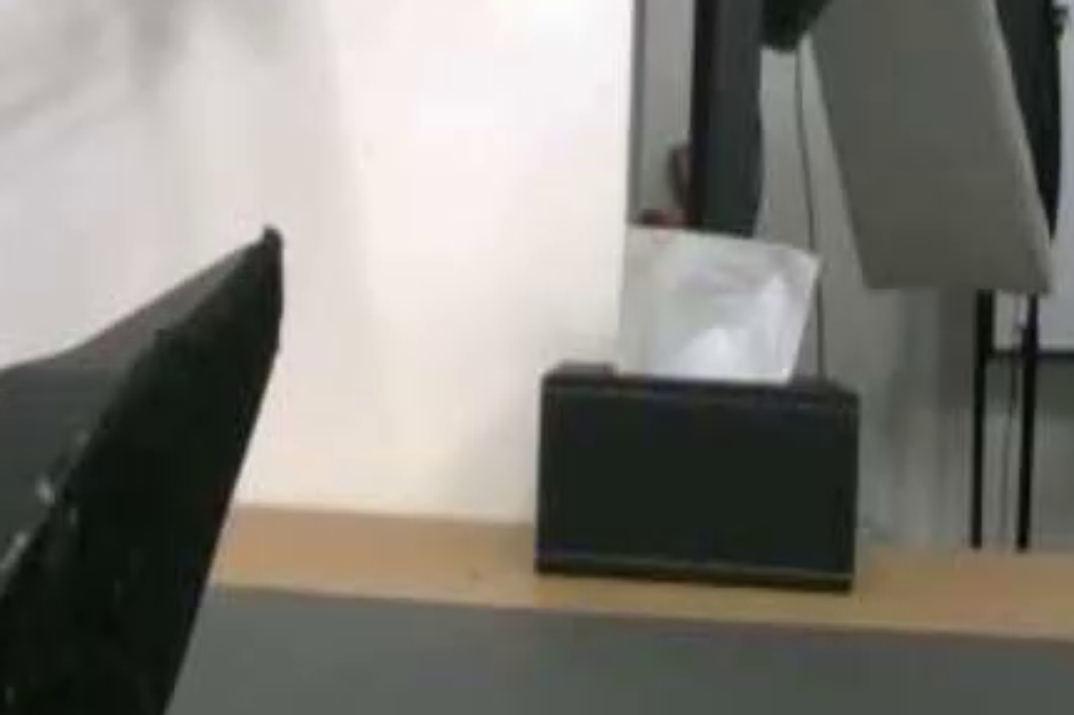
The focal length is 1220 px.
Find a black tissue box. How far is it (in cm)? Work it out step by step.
Pixel: (674, 479)
Endpoints: (539, 468), (854, 489)
Span in the image = sqrt((854 - 539)^2 + (489 - 468)^2) = 316 px
Actual span: about 19.6 cm
Distance from the camera = focal length * actual span / span in the image = 1220 * 19.6 / 316 = 75.7 cm
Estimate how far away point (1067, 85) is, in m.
2.958
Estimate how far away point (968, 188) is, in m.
2.024
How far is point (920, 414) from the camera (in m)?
3.176
